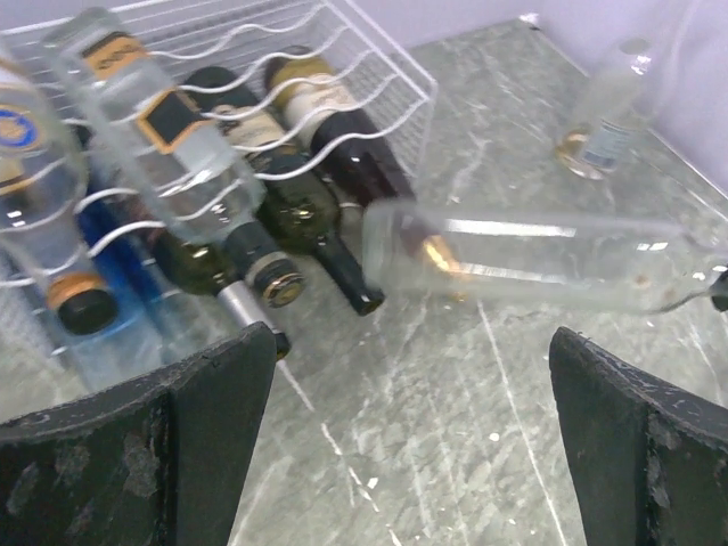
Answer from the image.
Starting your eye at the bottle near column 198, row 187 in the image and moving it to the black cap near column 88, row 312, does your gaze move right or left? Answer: left
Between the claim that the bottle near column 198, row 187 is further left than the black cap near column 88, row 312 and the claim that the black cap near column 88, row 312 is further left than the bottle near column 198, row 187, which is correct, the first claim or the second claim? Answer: the second claim
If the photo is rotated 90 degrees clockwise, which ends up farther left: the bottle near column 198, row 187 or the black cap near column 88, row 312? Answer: the black cap
